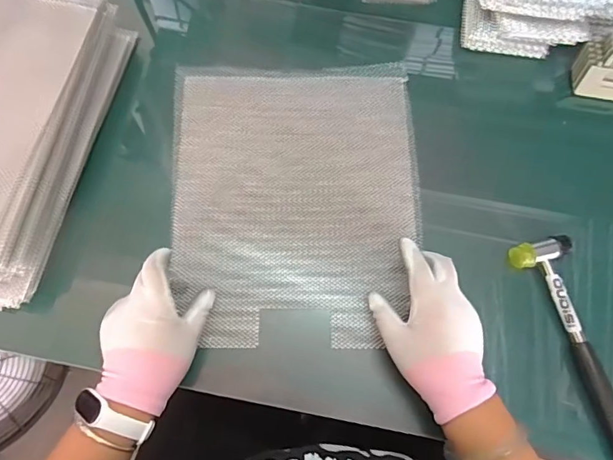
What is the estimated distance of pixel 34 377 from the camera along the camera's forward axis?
98.6cm

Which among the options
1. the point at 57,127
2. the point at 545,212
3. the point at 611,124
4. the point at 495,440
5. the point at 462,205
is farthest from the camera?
the point at 462,205

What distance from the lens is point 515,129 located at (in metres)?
0.965

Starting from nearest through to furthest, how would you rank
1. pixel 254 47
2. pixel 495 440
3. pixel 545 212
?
pixel 495 440 → pixel 254 47 → pixel 545 212

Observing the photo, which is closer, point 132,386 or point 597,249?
point 132,386

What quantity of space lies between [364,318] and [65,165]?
0.365m

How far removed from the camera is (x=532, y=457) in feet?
1.318

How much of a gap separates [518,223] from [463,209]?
12.6cm

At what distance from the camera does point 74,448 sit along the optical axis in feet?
1.248

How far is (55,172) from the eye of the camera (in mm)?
479

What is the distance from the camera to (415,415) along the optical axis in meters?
0.456

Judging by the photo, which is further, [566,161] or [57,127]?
[566,161]

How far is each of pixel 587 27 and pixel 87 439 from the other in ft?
2.255

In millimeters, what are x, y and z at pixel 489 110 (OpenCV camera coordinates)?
(380, -249, 982)

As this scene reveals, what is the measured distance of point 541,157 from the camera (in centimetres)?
93.8

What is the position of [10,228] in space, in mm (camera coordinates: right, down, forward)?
(-292, -2, 440)

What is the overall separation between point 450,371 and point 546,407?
615 mm

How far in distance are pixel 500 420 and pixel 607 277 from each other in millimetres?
540

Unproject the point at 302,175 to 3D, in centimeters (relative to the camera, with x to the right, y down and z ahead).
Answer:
(-0.6, -6.3, 53.3)

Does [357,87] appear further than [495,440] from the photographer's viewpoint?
Yes

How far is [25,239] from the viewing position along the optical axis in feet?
1.475

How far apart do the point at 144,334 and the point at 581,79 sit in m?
0.572

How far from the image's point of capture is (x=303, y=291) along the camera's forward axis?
1.652 ft
